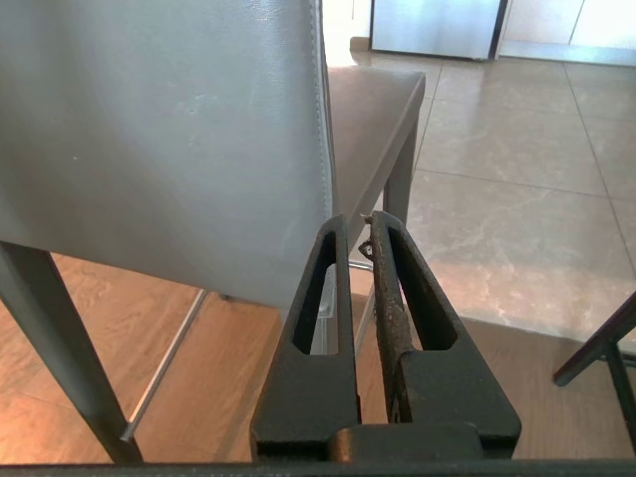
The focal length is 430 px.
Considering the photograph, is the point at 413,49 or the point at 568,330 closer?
the point at 568,330

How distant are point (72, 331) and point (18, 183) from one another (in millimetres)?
274

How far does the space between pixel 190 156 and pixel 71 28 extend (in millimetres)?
79

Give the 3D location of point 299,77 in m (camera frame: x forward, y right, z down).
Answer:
(0.191, -0.008, -0.073)

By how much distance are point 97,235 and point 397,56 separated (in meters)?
2.120

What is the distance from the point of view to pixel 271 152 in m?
0.213

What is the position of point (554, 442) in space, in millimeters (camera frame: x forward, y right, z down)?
(716, 413, 356)

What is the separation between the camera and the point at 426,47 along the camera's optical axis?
2086 mm

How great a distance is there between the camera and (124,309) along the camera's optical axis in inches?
39.20

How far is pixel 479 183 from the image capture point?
4.349 feet

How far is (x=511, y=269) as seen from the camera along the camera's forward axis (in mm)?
1043

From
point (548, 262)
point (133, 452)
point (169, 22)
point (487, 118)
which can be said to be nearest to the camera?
point (169, 22)

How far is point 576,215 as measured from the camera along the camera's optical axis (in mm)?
1193

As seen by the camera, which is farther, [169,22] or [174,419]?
[174,419]

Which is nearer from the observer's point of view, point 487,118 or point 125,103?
point 125,103

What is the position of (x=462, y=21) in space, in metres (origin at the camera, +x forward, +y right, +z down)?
(2.002, 0.696, -1.039)

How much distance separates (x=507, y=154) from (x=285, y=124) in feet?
4.679

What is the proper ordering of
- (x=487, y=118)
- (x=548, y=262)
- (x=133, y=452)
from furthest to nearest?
(x=487, y=118) > (x=548, y=262) > (x=133, y=452)

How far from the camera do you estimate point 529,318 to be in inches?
36.41

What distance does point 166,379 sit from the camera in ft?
2.826

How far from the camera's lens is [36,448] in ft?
2.516

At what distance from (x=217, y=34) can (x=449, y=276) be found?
0.947 meters

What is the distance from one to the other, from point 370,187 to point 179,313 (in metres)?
0.739
